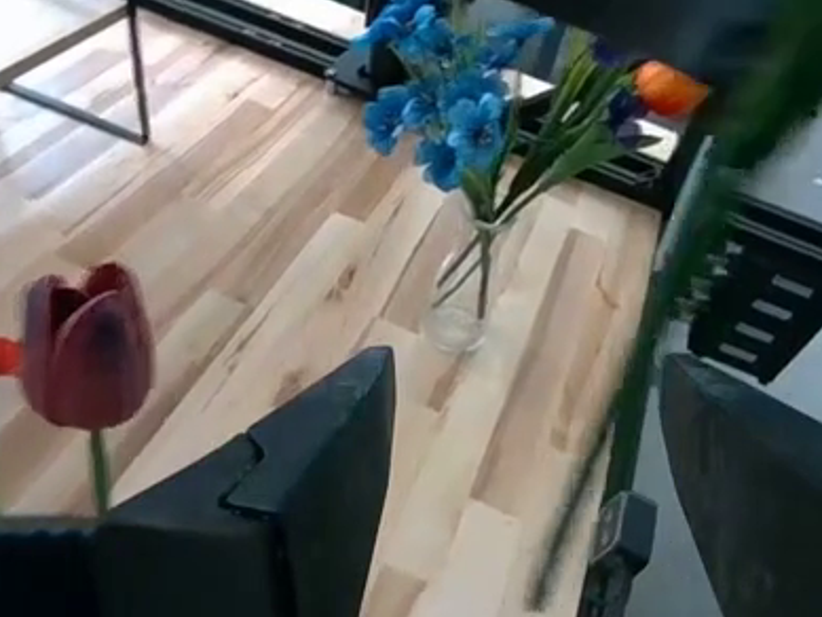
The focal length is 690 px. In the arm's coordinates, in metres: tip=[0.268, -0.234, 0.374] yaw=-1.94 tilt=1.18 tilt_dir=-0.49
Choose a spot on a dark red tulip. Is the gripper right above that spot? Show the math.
Dark red tulip: at (91, 347)
Where the gripper would land: below the image
Offset right in the image: about -0.095 m
Offset up in the image: about 0.051 m
Image right, in the arm's axes = (cos(yaw), sin(yaw)) = (cos(-1.94), sin(-1.94)) = (-0.361, -0.933)
Image up, in the arm's axes = (-sin(yaw), cos(yaw)) = (0.933, -0.361)
Move = offset right * image right + offset up * image up = -0.095 * (-0.361, -0.933) + 0.051 * (0.933, -0.361) = (0.082, 0.070) m
Target = tip + move = (0.268, -0.234) + (0.082, 0.070) = (0.350, -0.164) m
Distance to move = sqrt(0.082^2 + 0.070^2) = 0.108 m
Lined up (within 0.02 m)? 0.108 >= 0.02, so no
